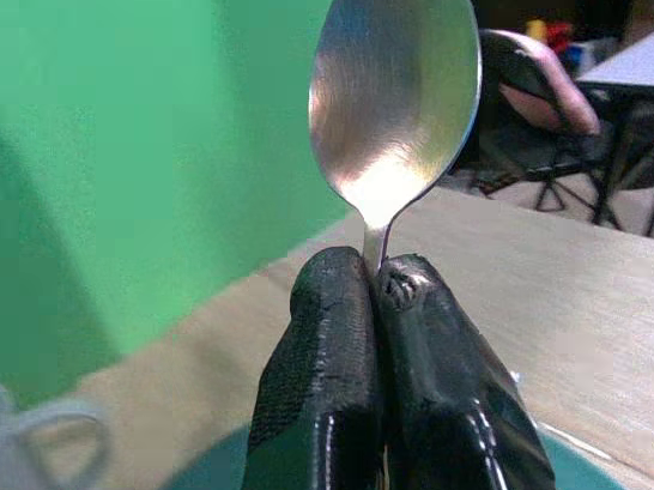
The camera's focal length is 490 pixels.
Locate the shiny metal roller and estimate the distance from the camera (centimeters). I don't see the shiny metal roller anywhere in the frame.
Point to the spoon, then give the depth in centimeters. <397, 89>, 11.1cm
